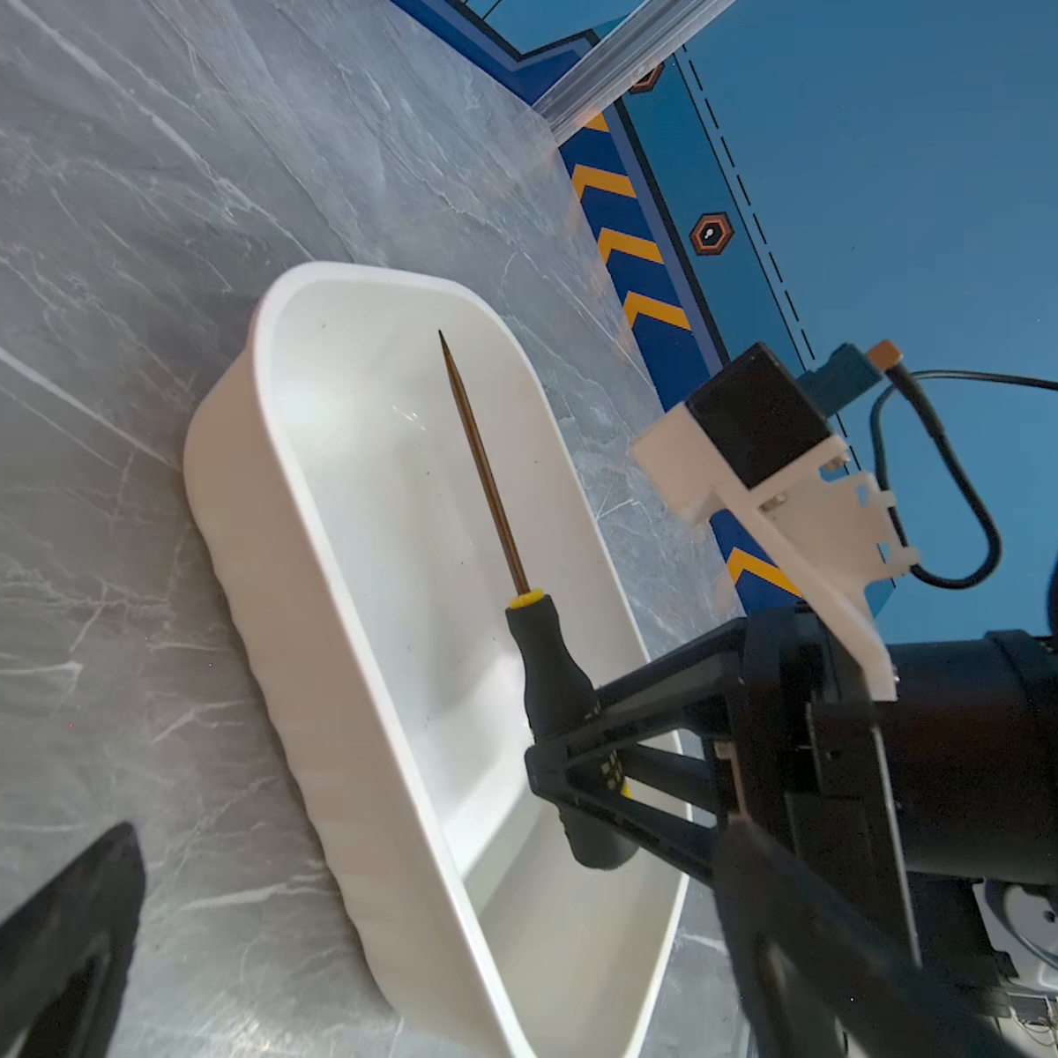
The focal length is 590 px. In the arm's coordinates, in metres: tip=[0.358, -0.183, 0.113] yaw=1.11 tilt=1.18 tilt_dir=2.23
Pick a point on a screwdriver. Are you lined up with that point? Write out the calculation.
Screwdriver: pixel (558, 685)
Where the gripper would land if lowered straight down: (153, 874)
Gap right in the image ≈ 0.112 m
Gap up in the image ≈ 0.056 m
Image right, in the arm's axes = (cos(yaw), sin(yaw)) = (cos(1.11), sin(1.11)) = (0.445, 0.896)
Image up, in the arm's axes = (-sin(yaw), cos(yaw)) = (-0.896, 0.445)
Move = gap right × image right + gap up × image up = 0.112 × (0.445, 0.896) + 0.056 × (-0.896, 0.445) = (0.000, 0.125) m
Goal = tip + move = (0.358, -0.183) + (0.000, 0.125) = (0.358, -0.058) m
Distance to move = √(0.000² + 0.125²) = 0.125 m
Lined up (within 0.02 m)? 0.125 ≥ 0.02, so no
